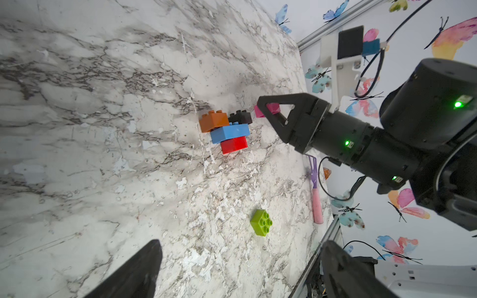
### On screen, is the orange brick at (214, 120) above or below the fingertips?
Above.

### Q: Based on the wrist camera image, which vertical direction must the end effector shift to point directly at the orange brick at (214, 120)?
Up.

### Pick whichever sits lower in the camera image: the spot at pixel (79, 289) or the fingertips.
The spot at pixel (79, 289).

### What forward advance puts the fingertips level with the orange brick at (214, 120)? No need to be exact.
17cm.

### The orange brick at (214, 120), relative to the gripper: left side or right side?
Left.

